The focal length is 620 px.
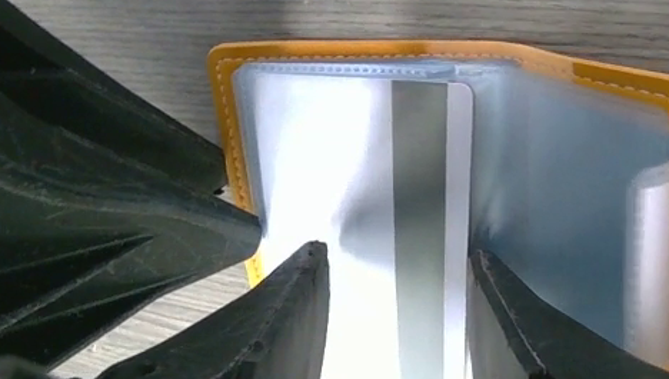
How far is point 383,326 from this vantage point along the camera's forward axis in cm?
16.2

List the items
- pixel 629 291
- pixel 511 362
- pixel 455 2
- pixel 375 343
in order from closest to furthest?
1. pixel 511 362
2. pixel 629 291
3. pixel 455 2
4. pixel 375 343

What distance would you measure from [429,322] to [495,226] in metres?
0.03

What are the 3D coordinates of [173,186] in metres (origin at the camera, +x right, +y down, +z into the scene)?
(-0.033, -0.001, 0.135)

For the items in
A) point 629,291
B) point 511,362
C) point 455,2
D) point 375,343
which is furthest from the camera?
point 375,343

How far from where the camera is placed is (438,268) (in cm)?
14.9

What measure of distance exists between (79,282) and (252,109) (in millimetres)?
56

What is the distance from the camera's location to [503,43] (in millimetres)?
135

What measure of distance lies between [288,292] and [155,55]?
0.10 meters

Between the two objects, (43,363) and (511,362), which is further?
(43,363)

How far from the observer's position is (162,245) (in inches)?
5.69

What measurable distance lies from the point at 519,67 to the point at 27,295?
0.11m

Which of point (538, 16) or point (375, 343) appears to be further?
point (375, 343)

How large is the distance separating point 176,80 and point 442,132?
8.2 centimetres

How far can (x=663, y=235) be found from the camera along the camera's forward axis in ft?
0.35

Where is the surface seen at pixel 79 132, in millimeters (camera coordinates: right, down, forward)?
(-55, -13, 143)

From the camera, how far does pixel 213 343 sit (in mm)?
89

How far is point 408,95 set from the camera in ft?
0.45

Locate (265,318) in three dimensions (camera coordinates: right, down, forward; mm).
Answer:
(-11, 20, 99)

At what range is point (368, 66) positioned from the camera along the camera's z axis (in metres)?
0.14

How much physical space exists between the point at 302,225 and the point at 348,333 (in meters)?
0.03

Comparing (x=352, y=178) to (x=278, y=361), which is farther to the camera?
(x=352, y=178)

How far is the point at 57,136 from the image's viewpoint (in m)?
0.11
